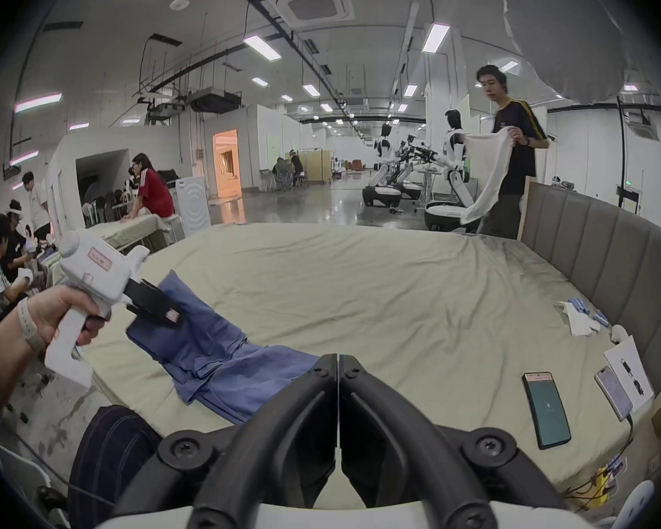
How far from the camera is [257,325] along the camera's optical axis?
0.468 metres

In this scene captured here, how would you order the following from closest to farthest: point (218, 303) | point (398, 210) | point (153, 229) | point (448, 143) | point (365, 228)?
point (218, 303) → point (365, 228) → point (153, 229) → point (448, 143) → point (398, 210)

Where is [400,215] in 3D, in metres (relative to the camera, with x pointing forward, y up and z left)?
(3.441, 0.801, -1.142)

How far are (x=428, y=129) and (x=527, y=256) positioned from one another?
19.374 feet

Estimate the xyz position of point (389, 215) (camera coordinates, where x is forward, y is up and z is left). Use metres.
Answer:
(3.492, 0.818, -0.970)

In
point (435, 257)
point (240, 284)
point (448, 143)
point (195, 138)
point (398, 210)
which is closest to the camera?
point (240, 284)

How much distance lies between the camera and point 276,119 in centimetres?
705.6

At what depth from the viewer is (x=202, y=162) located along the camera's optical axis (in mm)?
6731

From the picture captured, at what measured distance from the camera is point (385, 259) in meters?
0.769

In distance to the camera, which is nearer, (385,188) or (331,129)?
(385,188)

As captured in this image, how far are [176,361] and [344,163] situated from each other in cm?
816.8

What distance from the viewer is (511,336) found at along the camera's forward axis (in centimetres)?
37.6

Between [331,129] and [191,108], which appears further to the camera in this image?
[331,129]

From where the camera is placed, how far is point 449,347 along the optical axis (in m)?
0.384

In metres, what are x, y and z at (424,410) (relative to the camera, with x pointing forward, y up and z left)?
(0.271, -0.226, -0.143)

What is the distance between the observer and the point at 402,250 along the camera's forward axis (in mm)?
843

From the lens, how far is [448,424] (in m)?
0.239

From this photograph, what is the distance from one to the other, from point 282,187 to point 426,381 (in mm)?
7269

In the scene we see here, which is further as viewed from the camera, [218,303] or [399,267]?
[399,267]

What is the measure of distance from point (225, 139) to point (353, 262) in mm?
8577

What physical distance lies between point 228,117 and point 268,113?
1.439 metres

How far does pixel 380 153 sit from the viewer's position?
11.824 feet

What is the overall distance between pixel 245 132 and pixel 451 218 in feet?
23.610
